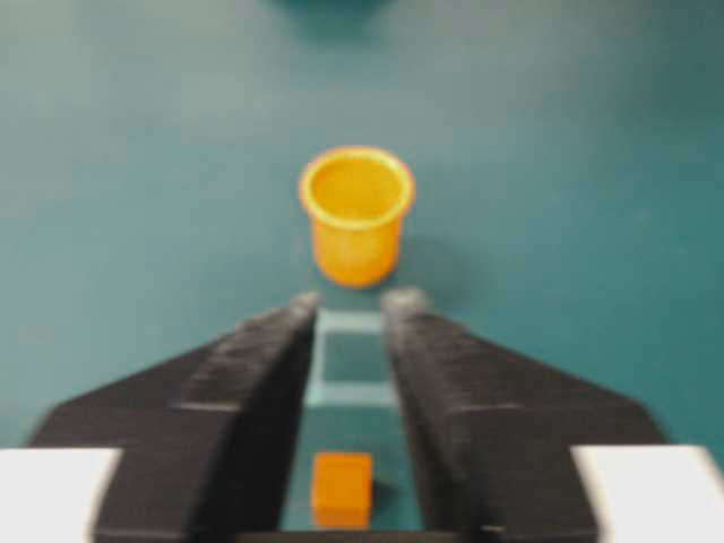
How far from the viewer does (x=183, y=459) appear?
79 millimetres

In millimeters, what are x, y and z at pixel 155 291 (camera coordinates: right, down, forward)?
(-118, 6, 432)

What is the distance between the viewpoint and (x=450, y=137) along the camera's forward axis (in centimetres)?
53.0

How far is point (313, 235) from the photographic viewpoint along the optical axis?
46.5cm

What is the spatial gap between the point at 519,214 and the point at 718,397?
163mm

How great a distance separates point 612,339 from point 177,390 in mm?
365

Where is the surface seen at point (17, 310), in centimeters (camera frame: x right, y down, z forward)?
(-19.4, 1.6, 42.1)

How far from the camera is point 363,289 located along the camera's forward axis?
0.440 metres

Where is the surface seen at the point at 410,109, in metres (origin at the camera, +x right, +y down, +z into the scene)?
(0.040, -0.129, 0.550)

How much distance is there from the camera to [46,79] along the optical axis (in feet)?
1.845

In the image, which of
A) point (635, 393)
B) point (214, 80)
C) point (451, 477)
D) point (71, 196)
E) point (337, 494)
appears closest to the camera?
point (451, 477)

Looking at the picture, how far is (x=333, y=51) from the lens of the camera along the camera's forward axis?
23.60 inches

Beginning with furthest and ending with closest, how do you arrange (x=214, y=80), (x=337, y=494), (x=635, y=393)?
(x=214, y=80) → (x=635, y=393) → (x=337, y=494)

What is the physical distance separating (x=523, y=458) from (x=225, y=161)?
455 mm

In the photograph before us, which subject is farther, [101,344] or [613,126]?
[613,126]

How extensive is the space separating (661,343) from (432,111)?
0.786ft

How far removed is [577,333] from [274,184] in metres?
0.218

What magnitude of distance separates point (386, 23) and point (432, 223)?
24.1cm

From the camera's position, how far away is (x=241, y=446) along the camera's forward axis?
8.0 cm

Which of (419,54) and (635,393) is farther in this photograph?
(419,54)

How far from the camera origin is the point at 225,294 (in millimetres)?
433

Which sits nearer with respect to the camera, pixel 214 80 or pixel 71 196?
pixel 71 196

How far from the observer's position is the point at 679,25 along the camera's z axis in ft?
2.093
